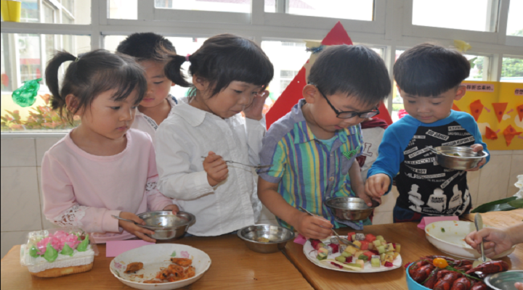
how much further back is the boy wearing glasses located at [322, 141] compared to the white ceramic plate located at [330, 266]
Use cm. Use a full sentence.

How much farther the boy wearing glasses located at [322, 141] is than the white ceramic plate located at [330, 266] from the camera: 25.5 centimetres.

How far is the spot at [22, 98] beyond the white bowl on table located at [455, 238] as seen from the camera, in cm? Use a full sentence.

The spot at [22, 98] sits deeper in the scene than the white bowl on table located at [455, 238], by 65.0 centimetres.

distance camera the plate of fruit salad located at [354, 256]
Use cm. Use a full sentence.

The depth of the plate of fruit salad located at [354, 256] is 103.3 centimetres.

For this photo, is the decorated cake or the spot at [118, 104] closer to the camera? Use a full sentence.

From the camera's viewpoint, the closer of the decorated cake and the spot at [118, 104] is the decorated cake.

